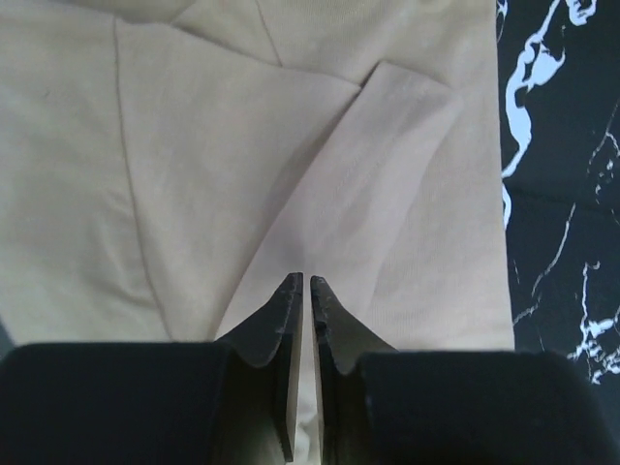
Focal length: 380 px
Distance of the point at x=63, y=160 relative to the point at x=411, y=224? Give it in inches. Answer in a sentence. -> Measured in 3D, the distance from the point at x=411, y=224 to the point at x=63, y=160 is 5.9 inches.
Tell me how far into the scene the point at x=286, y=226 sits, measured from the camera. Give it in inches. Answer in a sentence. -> The range from the camera to the point at x=286, y=226 is 6.6 inches.
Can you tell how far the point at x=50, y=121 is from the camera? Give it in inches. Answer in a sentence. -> From the viewpoint of this photo, the point at x=50, y=121 is 5.5 inches away.
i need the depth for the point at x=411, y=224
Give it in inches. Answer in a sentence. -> Along the camera's viewing axis, the point at x=411, y=224 is 7.2 inches out.
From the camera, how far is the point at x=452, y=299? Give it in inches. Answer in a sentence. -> The image puts the point at x=452, y=299 at a depth of 7.8 inches.
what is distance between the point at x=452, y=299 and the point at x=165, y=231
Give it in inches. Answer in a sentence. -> Measured point to point, the point at x=452, y=299 and the point at x=165, y=231 are 5.8 inches apart.
